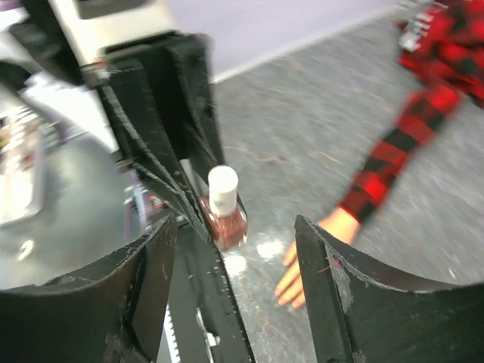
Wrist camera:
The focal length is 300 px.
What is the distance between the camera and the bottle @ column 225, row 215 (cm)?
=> 17.9 centimetres
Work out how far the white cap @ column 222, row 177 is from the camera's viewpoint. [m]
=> 0.160 metres
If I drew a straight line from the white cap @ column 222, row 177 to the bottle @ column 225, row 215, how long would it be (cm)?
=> 2.9 centimetres
